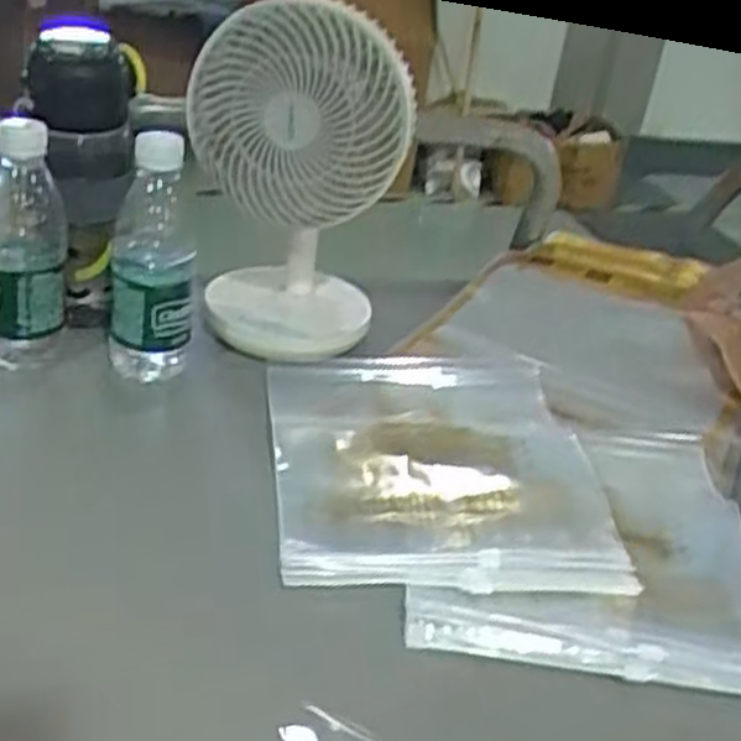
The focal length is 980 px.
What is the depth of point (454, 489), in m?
0.619
